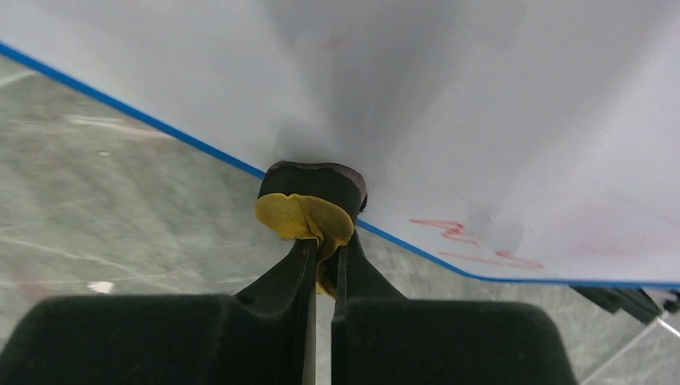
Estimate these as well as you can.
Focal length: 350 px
What distance separates the surface at (x=184, y=199) from the camera? Give it in centimeters. Estimated at 14.6 cm.
What's farther from the viewpoint: the surface at (x=82, y=351) or the surface at (x=97, y=62)? The surface at (x=97, y=62) is further.
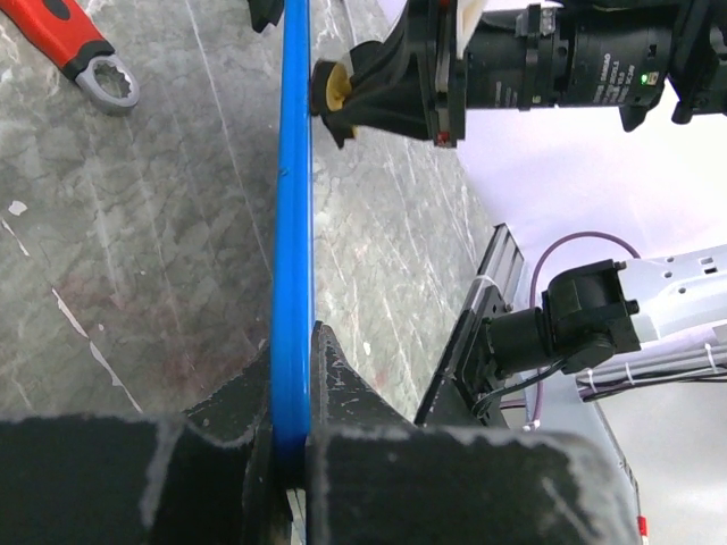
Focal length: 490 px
What distance separates the surface at (x=654, y=72) from the camera? Give it in centimeters. Estimated at 27.5 cm.
What's farther from the viewpoint: the surface at (x=537, y=360) or the surface at (x=155, y=271)? The surface at (x=537, y=360) is further.
